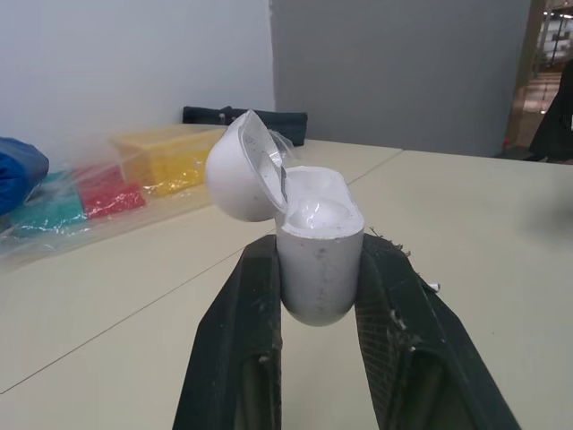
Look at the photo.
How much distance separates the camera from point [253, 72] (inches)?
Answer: 34.1
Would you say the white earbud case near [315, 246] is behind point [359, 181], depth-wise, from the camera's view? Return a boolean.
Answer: False
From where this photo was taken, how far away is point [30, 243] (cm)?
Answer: 36.2
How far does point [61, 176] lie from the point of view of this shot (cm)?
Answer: 51.5
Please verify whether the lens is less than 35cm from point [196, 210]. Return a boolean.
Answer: False
